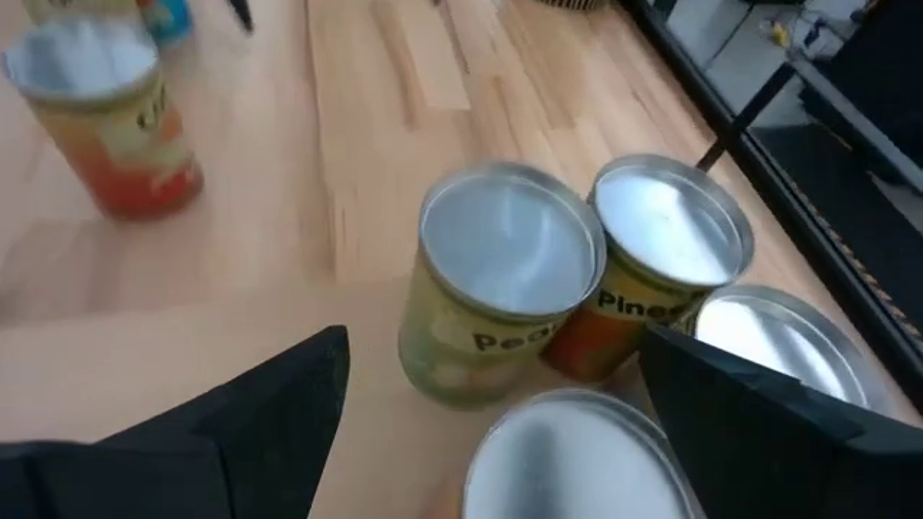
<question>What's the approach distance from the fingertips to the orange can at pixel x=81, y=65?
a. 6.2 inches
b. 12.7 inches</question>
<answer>a</answer>
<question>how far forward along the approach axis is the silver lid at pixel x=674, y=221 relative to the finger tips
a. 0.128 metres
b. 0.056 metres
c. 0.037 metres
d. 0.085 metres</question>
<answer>d</answer>
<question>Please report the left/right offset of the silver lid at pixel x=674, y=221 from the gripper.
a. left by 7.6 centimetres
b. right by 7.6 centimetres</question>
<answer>b</answer>
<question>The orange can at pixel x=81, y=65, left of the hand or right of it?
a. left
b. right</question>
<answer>a</answer>
